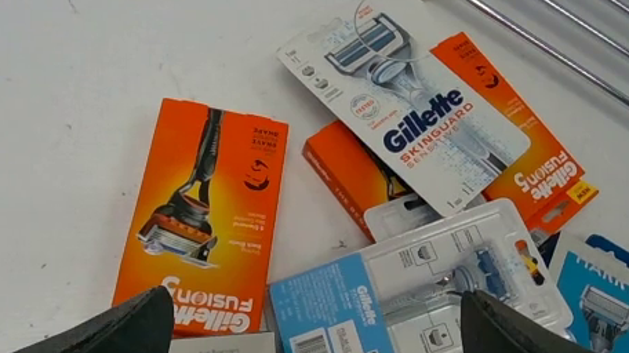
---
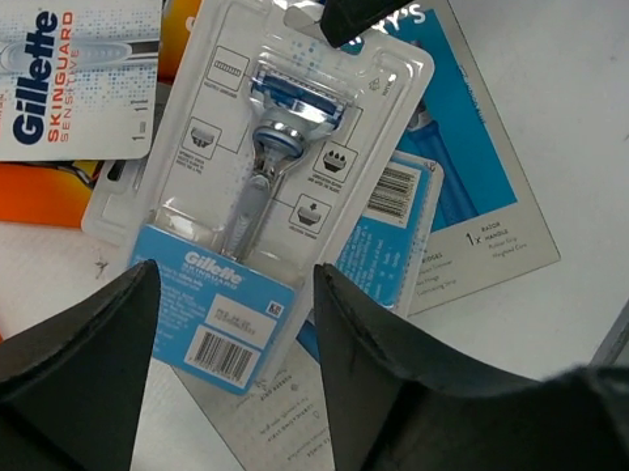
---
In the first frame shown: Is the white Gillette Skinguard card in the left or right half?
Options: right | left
right
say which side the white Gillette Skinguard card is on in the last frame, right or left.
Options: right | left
left
